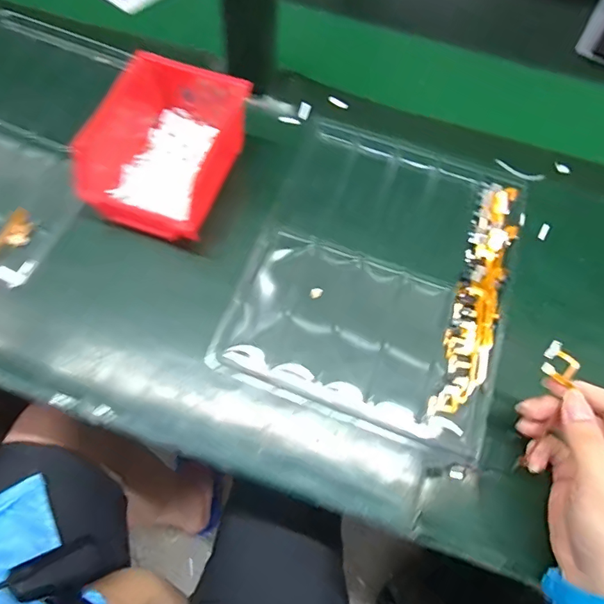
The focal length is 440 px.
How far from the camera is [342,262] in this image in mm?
396

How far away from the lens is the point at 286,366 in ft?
1.174

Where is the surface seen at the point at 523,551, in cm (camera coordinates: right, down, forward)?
(15.6, 17.5, 32.7)

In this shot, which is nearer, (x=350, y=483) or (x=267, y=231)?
(x=350, y=483)

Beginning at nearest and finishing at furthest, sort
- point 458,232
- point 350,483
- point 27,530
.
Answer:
point 350,483, point 458,232, point 27,530

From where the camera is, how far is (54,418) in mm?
566

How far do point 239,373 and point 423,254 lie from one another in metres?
0.196

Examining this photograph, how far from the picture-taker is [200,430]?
0.331 m

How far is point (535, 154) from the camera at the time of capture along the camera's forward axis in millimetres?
460

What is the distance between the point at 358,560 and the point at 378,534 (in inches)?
2.62

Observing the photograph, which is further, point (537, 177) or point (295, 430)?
point (537, 177)

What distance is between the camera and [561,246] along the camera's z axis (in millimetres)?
427

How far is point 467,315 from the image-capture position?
381mm

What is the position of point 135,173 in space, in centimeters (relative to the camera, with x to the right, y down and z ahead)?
(-15.7, -12.2, 40.7)

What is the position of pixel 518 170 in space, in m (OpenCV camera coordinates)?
(0.216, -0.133, 0.445)

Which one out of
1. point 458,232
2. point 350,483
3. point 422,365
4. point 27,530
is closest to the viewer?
point 350,483

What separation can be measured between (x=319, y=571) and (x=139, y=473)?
11.45 inches

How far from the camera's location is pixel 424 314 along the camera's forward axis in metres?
0.383

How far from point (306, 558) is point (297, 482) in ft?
0.721

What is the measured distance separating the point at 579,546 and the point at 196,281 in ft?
1.061

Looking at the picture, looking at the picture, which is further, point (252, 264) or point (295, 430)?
point (252, 264)

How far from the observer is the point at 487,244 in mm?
408

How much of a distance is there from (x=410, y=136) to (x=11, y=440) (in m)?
0.590
